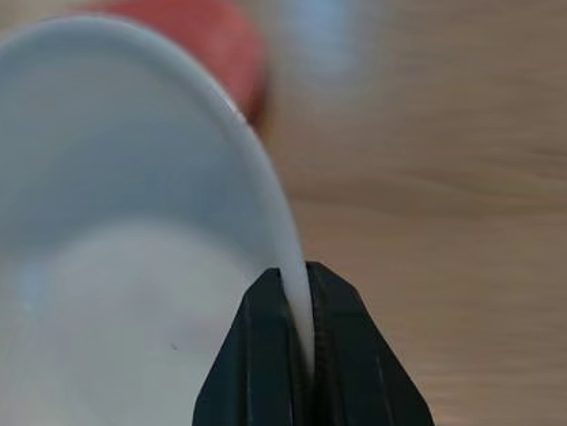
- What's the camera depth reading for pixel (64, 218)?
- The distance between the camera and pixel (64, 218) comes out to 145 mm.
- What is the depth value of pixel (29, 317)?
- Pixel (29, 317) lies at roughly 151 mm from the camera.
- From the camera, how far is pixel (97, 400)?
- The distance from the camera to pixel (97, 400) is 140 mm.
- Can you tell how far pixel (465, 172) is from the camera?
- From the viewpoint of this photo, pixel (465, 172) is 220 mm away.
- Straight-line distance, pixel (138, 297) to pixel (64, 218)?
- distance from pixel (138, 297) to pixel (64, 218) is roughly 31 mm
